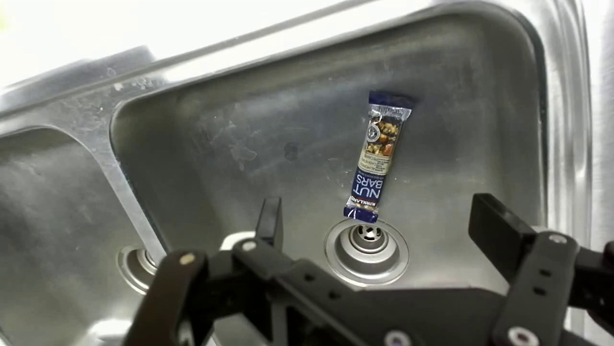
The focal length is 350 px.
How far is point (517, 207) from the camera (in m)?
0.32
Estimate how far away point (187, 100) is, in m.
0.41
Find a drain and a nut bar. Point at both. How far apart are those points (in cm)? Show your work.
Drain: pixel (365, 248), depth ≈ 48.6 cm
Nut bar: pixel (391, 107), depth ≈ 37.0 cm
Offset across the image ≈ 17.5 cm
Depth offset = 48.6 - 37.0 = 11.6 cm
Distance = √(offset across the image² + depth offset²) = √(17.5² + 11.6²) = 21.0 cm
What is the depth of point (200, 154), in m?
0.44
